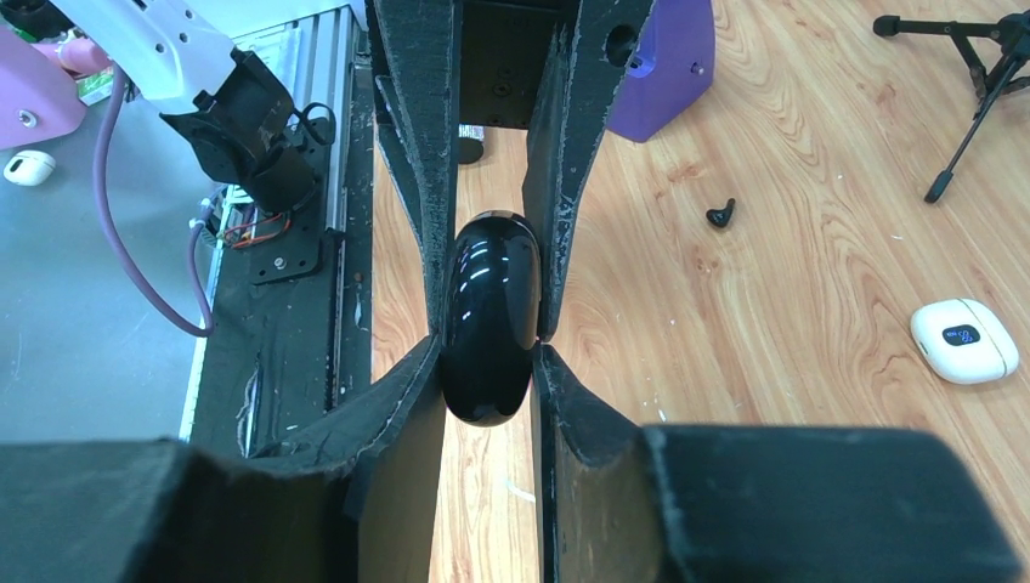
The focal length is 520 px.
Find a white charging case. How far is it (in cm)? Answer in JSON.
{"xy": [963, 339], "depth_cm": 31.5}
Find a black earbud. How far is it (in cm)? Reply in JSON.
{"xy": [717, 215], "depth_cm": 40.9}
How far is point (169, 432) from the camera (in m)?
0.427
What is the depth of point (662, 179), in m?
0.447
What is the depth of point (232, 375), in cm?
43.9
